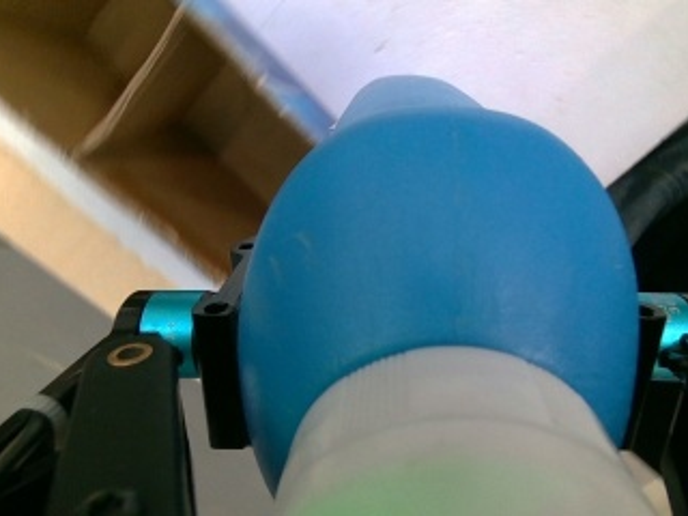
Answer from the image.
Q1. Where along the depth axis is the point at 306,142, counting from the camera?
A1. 38.7 centimeters

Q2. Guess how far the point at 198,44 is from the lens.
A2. 26.2 centimeters

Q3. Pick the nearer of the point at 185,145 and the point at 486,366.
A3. the point at 486,366

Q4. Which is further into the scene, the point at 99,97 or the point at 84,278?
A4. the point at 84,278

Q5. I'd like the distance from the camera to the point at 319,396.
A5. 6.7 centimeters

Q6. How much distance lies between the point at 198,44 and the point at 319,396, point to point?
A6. 25.2 centimeters

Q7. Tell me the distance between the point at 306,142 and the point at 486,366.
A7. 34.8 centimeters

